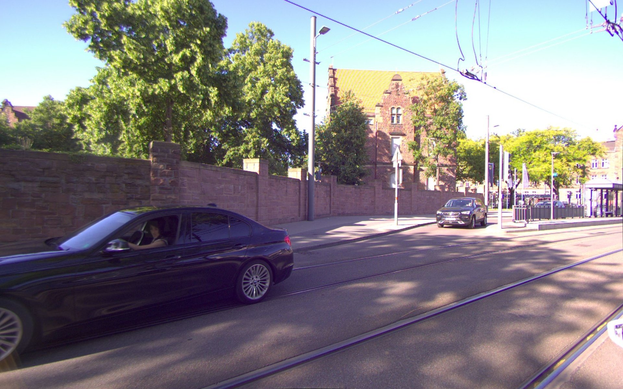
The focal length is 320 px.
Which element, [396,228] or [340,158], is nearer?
[396,228]

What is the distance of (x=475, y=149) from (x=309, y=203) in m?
54.6

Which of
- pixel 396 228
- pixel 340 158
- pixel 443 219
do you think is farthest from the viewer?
pixel 340 158

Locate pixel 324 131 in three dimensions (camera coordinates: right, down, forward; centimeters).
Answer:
(84, -507, 2585)

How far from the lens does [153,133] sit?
19.3 metres

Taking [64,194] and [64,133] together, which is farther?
[64,133]

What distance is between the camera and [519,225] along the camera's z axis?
16.4 metres

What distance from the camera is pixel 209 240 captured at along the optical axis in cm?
451

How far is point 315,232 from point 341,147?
1516cm

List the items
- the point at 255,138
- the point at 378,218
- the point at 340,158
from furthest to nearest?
the point at 255,138 > the point at 340,158 > the point at 378,218

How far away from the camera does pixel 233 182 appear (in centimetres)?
1159

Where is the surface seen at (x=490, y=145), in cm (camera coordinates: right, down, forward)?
(3139, -873, 5665)

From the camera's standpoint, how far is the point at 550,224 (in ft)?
59.0

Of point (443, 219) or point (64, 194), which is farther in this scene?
point (443, 219)

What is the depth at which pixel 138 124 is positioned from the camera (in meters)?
19.4

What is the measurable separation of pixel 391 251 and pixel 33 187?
357 inches

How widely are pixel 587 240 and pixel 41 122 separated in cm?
7732

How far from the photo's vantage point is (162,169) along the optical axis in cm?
884

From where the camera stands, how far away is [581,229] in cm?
1618

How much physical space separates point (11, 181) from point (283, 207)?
9.71 metres

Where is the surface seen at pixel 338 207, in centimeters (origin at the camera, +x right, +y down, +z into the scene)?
(169, 69, 2197)

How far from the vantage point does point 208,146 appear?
38.3 m

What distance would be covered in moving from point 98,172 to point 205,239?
18.1 ft
